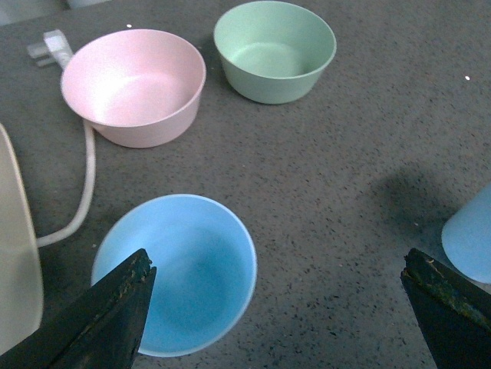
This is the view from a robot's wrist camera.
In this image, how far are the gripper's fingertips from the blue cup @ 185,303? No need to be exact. 14 cm
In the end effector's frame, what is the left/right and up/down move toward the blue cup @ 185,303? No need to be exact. 5 cm to the left; 11 cm down
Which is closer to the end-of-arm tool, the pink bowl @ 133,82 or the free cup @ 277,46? the pink bowl
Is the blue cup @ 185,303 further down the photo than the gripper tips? yes
